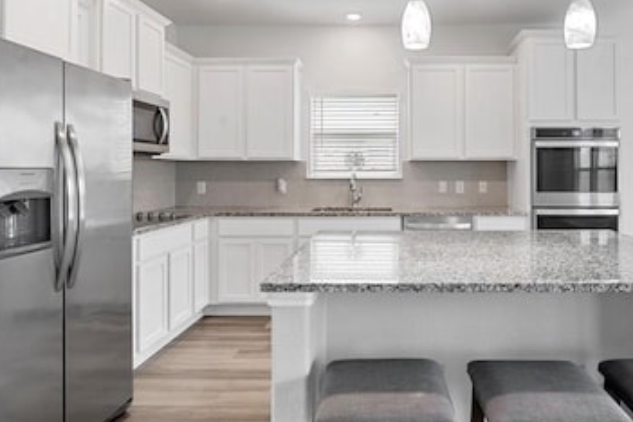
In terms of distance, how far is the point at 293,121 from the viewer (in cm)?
499

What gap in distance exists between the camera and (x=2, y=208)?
211 centimetres

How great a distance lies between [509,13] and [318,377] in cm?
400

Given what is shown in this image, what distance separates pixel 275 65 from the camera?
496 cm

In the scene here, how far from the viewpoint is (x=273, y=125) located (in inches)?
197

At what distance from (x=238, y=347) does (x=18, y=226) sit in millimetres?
2189

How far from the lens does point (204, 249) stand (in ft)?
15.4

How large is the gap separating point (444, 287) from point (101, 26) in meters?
2.80

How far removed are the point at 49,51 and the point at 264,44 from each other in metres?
2.89

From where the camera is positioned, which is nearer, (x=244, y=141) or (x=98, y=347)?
(x=98, y=347)

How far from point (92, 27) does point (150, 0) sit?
1.53 m

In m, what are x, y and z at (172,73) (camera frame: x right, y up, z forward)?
(-1.17, 1.15, 4.62)

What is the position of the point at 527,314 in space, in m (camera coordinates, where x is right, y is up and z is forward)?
(0.80, -0.39, 2.00)

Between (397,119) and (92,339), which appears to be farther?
(397,119)

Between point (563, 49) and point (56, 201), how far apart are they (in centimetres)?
383

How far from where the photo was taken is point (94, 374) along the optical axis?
2.72 m

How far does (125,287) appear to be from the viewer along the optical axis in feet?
9.83

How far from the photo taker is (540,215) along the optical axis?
425 cm

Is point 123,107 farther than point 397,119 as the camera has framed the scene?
No

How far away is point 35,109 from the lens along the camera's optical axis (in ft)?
7.26

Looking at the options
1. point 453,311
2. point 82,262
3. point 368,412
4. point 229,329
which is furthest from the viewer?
point 229,329

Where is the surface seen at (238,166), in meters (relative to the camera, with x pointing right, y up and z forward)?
(-0.73, 0.45, 5.44)

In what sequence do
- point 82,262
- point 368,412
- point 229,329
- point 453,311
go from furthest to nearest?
point 229,329
point 82,262
point 453,311
point 368,412
